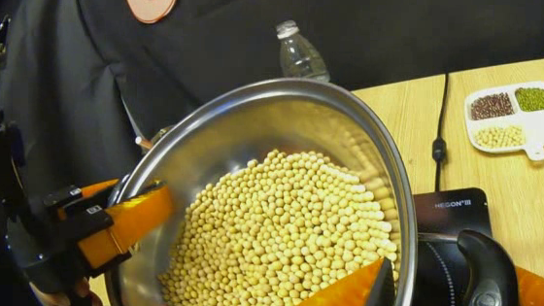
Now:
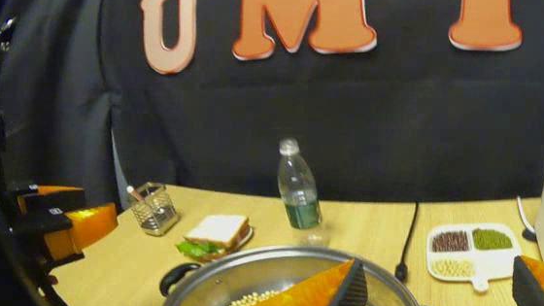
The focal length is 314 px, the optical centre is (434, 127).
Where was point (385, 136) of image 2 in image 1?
[398, 11]
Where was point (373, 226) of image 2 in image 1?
[401, 104]
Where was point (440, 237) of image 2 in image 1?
[479, 103]
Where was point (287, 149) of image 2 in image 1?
[285, 31]
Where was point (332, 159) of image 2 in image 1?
[343, 44]
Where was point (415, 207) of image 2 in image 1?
[444, 77]
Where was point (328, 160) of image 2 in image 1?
[339, 46]
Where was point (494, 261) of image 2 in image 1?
out of view
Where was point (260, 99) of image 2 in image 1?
[257, 7]
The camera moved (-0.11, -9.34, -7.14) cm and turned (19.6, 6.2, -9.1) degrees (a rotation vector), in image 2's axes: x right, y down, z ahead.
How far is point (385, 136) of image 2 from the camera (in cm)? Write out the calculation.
In image 1: (398, 11)
Lens distortion: too large to triangulate
Estimated depth ≈ 73.8 cm
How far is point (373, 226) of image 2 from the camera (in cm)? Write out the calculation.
In image 1: (401, 104)
Lens distortion: too large to triangulate
Estimated depth ≈ 60.1 cm
